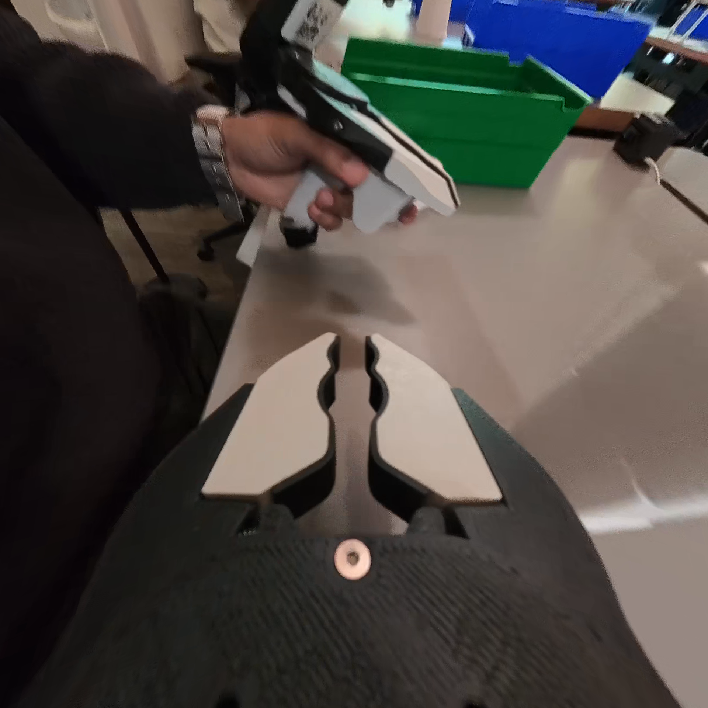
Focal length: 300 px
1. closer to camera: the point at 142,327 or the point at 553,418?
point at 553,418
2. am i right that the point at 119,240 is further from camera than the point at 72,153
yep
3. Camera-to-point at 670,283 range, in centimeters? Digits only.
32.2
4. Next: the point at 189,330 or the point at 334,75, which is closer to the camera?
point at 334,75
